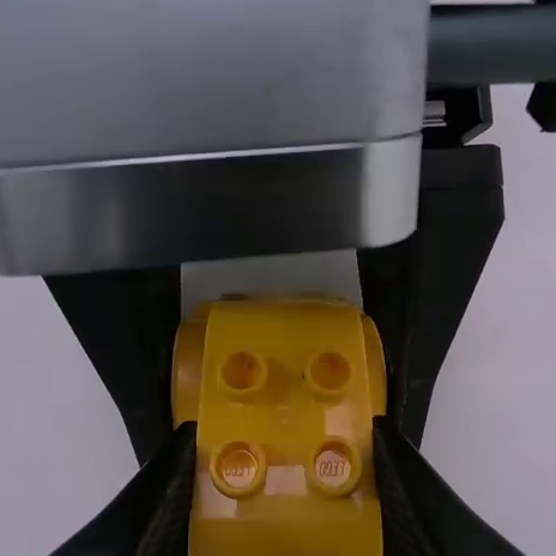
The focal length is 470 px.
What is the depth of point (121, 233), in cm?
6.2
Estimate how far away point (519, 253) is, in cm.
18.3
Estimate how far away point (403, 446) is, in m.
0.078
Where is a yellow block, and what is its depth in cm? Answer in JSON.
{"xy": [280, 381], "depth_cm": 9.2}
